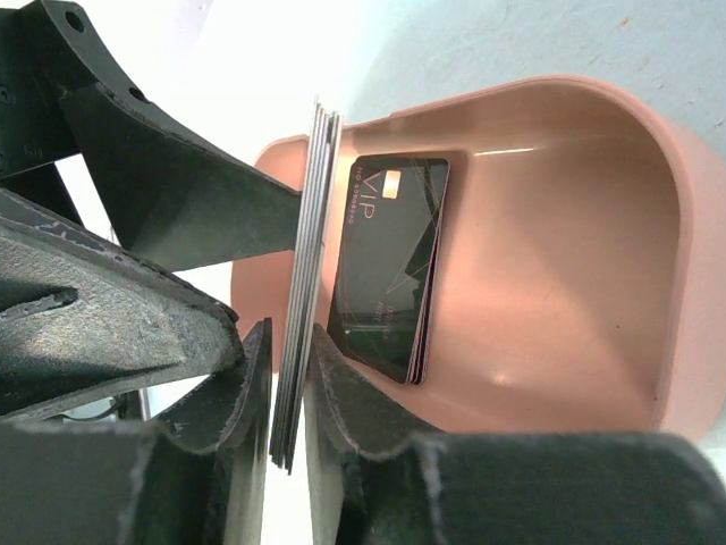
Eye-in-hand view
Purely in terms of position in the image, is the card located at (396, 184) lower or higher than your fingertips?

The card located at (396, 184) is higher in the image.

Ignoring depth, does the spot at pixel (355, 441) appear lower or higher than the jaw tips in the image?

In the image, the spot at pixel (355, 441) appears lower than the jaw tips.

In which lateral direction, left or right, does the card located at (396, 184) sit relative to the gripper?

Relative to the gripper, the card located at (396, 184) is on the right.

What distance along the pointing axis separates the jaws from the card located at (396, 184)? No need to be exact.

The gripper's remaining advance to be level with the card located at (396, 184) is 3 inches.

